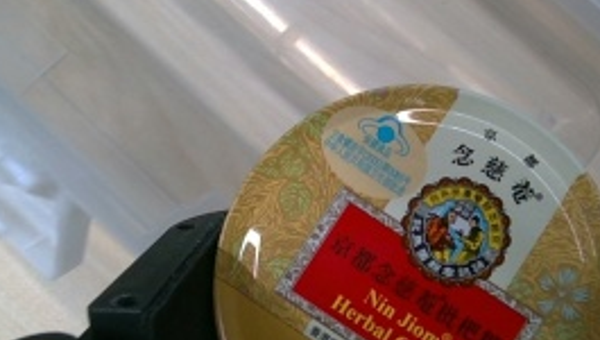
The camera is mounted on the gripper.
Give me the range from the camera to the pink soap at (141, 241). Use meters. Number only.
not in this picture
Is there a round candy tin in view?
yes
